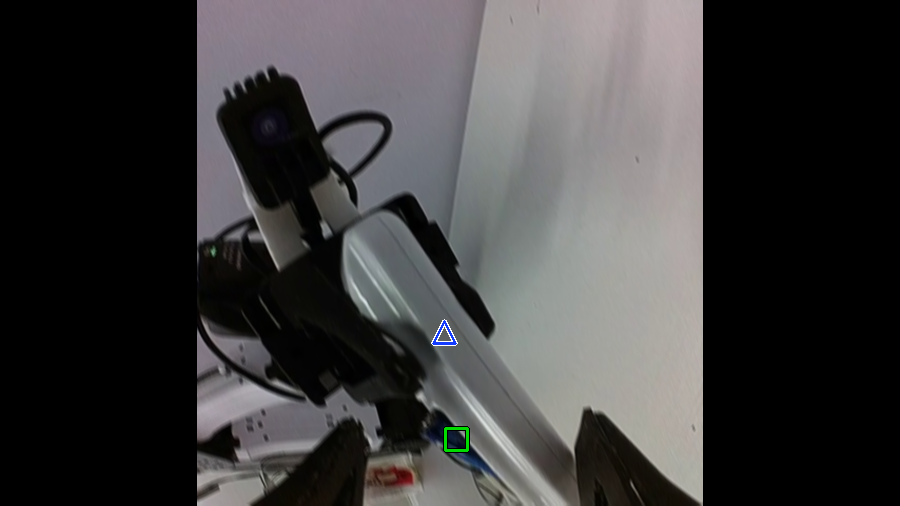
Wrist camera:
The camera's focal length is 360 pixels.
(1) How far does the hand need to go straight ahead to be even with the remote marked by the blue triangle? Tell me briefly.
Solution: 1cm.
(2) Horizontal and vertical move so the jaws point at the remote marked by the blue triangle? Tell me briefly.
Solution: Move 1cm left and 3cm up to align with the remote marked by the blue triangle.
